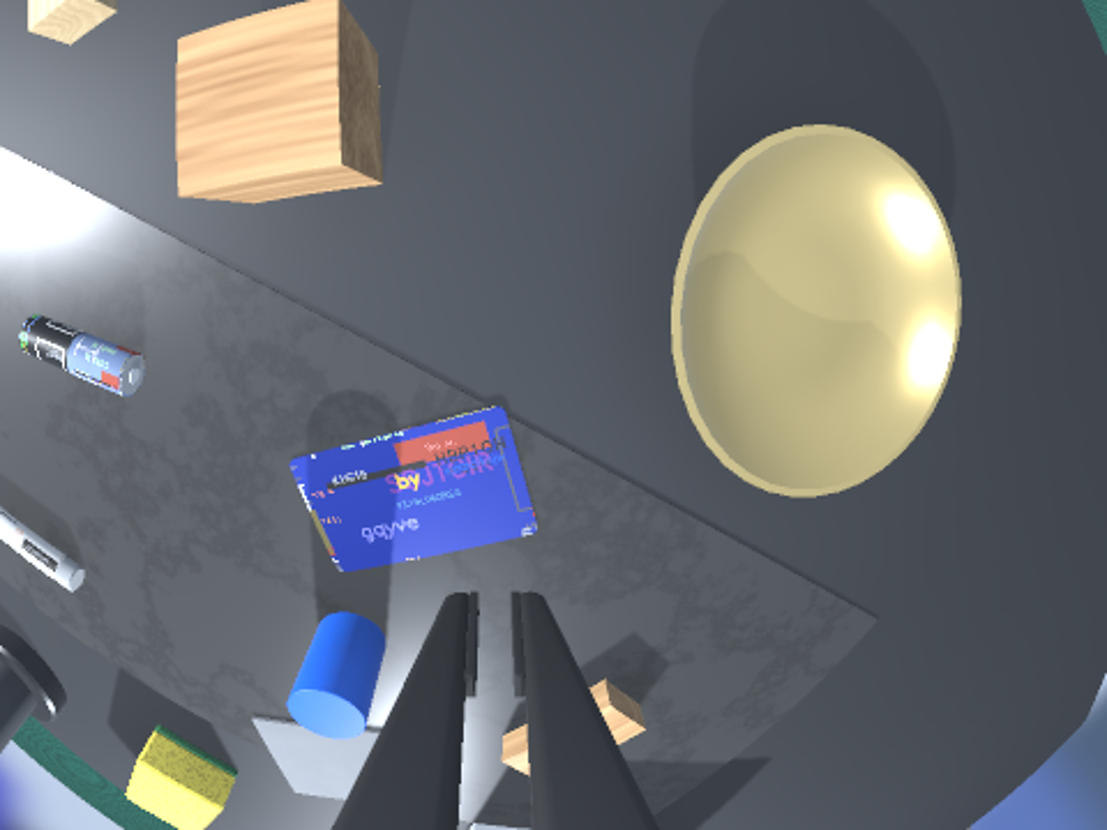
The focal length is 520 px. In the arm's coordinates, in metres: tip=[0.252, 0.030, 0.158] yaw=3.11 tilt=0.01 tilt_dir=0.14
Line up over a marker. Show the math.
Marker: at (21, 538)
Where the gripper would land: (496, 433)
Offset right in the picture ≈ -0.262 m
Offset up in the picture ≈ -0.061 m
Picture right, in the arm's axes = (cos(yaw), sin(yaw)) = (cos(3.11), sin(3.11)) = (-1.000, 0.032)
Picture up, in the arm's axes = (-sin(yaw), cos(yaw)) = (-0.032, -1.000)
Move = offset right × picture right + offset up × picture up = -0.262 × (-1.000, 0.032) + (-0.061) × (-0.032, -1.000) = (0.264, 0.053) m
New position = tip + move = (0.252, 0.030) + (0.264, 0.053) = (0.516, 0.083) m
Distance to move = √(0.264² + 0.053²) = 0.269 m
Lined up before the move (within 0.02 m)? 0.269 ≥ 0.02, so no
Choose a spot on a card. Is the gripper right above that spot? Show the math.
Card: at (418, 492)
Where the gripper would land: (496, 433)
Offset right in the picture ≈ -0.030 m
Offset up in the picture ≈ -0.024 m
Picture right, in the arm's axes = (cos(yaw), sin(yaw)) = (cos(3.11), sin(3.11)) = (-1.000, 0.032)
Picture up, in the arm's axes = (-sin(yaw), cos(yaw)) = (-0.032, -1.000)
Move = offset right × picture right + offset up × picture up = -0.030 × (-1.000, 0.032) + (-0.024) × (-0.032, -1.000) = (0.031, 0.023) m
New position = tip + move = (0.252, 0.030) + (0.031, 0.023) = (0.283, 0.053) m
Distance to move = √(0.031² + 0.023²) = 0.039 m
Lined up (within 0.02 m)? 0.039 ≥ 0.02, so no
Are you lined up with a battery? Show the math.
Battery: at (84, 353)
Where the gripper would land: (496, 433)
Offset right in the picture ≈ -0.161 m
Offset up in the picture ≈ 0.038 m
Picture right, in the arm's axes = (cos(yaw), sin(yaw)) = (cos(3.11), sin(3.11)) = (-1.000, 0.032)
Picture up, in the arm's axes = (-sin(yaw), cos(yaw)) = (-0.032, -1.000)
Move = offset right × picture right + offset up × picture up = -0.161 × (-1.000, 0.032) + 0.038 × (-0.032, -1.000) = (0.160, -0.043) m
New position = tip + move = (0.252, 0.030) + (0.160, -0.043) = (0.412, -0.013) m
Distance to move = √(0.160² + (-0.043)²) = 0.166 m
Lined up (within 0.02 m)? 0.166 ≥ 0.02, so no
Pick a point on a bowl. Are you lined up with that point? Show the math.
Bowl: at (815, 310)
Where the gripper would land: (496, 433)
Offset right in the picture ≈ 0.119 m
Offset up in the picture ≈ 0.049 m
Picture right, in the arm's axes = (cos(yaw), sin(yaw)) = (cos(3.11), sin(3.11)) = (-1.000, 0.032)
Picture up, in the arm's axes = (-sin(yaw), cos(yaw)) = (-0.032, -1.000)
Move = offset right × picture right + offset up × picture up = 0.119 × (-1.000, 0.032) + 0.049 × (-0.032, -1.000) = (-0.121, -0.045) m
New position = tip + move = (0.252, 0.030) + (-0.121, -0.045) = (0.131, -0.015) m
Distance to move = √((-0.121)² + (-0.045)²) = 0.129 m
Lined up (within 0.02 m)? 0.129 ≥ 0.02, so no
